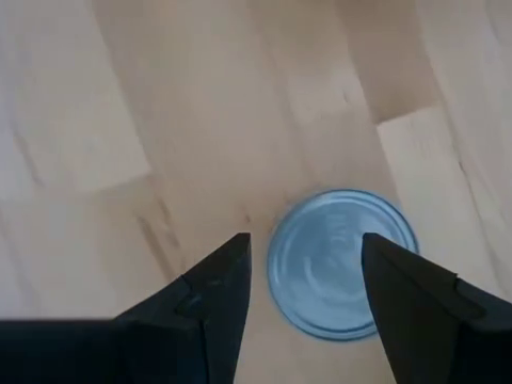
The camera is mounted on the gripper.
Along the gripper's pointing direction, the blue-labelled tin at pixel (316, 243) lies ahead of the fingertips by 88 mm.
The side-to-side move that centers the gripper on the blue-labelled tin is 12 mm to the right.
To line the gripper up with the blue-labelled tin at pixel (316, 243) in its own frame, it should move 12 mm to the right and 46 mm down.
